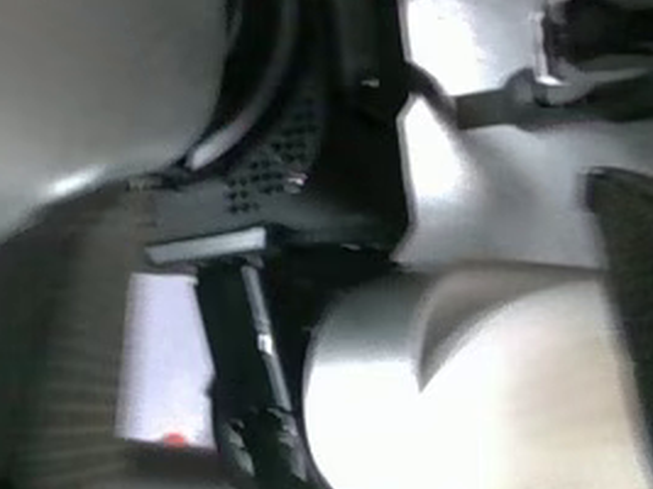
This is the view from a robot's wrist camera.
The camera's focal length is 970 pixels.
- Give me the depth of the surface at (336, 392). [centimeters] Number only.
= 29.6
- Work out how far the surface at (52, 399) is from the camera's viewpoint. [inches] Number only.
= 2.9
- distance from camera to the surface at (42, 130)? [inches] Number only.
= 5.5
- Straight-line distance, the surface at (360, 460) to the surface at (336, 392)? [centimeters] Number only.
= 2.1
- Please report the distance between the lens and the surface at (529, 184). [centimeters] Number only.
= 89.3
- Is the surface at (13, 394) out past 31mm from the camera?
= yep
